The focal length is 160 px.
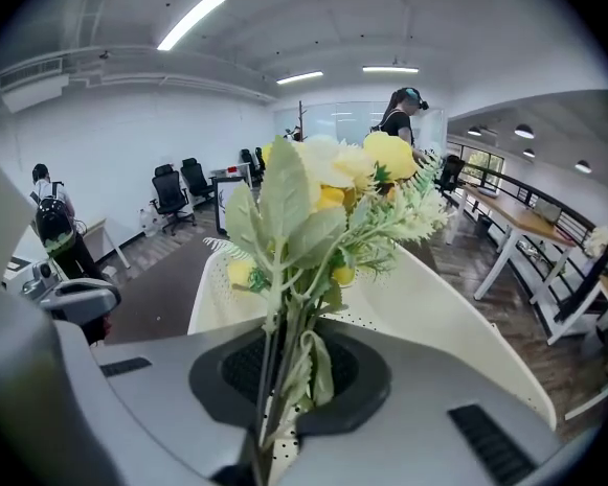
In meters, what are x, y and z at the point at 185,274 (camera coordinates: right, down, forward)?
(-0.327, 0.089, 0.373)

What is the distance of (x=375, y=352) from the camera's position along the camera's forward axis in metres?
0.057

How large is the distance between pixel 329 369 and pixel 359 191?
0.334ft

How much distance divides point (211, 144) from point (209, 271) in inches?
174.39

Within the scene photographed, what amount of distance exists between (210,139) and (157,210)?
2.235m

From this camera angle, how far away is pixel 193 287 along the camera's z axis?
0.333 meters

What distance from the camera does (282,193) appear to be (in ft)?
0.258

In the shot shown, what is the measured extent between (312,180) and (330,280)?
0.190ft

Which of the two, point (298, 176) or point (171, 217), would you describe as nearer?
point (298, 176)

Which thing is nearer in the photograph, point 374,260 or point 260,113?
point 374,260

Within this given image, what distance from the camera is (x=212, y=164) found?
3.344 metres

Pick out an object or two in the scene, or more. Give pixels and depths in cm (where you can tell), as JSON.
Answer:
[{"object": "blooms", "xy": [333, 181], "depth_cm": 8.5}, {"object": "basket", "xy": [442, 310]}, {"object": "stems", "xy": [288, 352], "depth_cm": 7.8}]

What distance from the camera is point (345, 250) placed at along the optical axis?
85 mm

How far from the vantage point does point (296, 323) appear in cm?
8.3

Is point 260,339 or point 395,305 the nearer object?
point 260,339

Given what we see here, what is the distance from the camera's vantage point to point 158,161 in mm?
2221

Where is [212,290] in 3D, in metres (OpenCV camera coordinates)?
(-0.113, 0.060, 0.177)

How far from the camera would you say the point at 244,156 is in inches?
160.16
